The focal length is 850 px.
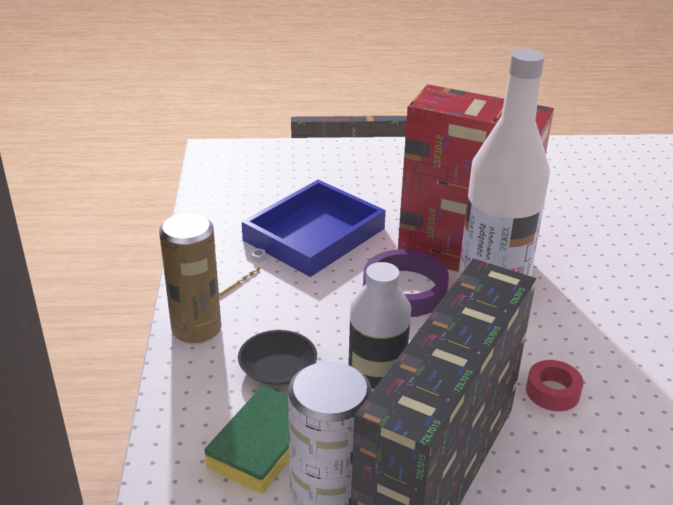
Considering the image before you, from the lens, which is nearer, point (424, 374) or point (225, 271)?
point (424, 374)

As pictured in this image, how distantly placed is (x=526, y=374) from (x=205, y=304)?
333 millimetres

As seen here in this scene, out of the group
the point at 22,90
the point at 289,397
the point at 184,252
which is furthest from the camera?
the point at 22,90

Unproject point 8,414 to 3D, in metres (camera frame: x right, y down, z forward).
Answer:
(-0.501, 0.247, 1.295)

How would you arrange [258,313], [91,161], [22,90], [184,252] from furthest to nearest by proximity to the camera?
[22,90] → [91,161] → [258,313] → [184,252]

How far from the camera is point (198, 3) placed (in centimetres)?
428.6

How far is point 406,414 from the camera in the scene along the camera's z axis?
1.938 ft

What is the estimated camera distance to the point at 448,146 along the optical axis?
0.917 metres

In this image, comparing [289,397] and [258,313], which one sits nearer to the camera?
[289,397]

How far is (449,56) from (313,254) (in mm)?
2958

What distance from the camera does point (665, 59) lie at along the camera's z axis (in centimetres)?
376.8

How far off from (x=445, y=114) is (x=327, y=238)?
0.775 ft

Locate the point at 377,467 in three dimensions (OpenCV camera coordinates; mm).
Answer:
(29, 154, 606)

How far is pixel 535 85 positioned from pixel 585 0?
399.0cm

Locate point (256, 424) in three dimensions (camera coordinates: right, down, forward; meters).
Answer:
(-0.072, 0.155, 0.763)

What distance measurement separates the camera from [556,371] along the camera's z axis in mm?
843

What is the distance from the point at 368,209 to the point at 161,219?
1662 mm

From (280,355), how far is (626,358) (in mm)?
360

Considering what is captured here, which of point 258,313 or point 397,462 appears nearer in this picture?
point 397,462

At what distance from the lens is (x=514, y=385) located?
2.591 feet

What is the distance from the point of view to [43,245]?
2497mm

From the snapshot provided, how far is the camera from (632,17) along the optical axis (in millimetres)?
4208

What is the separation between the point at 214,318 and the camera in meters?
0.880
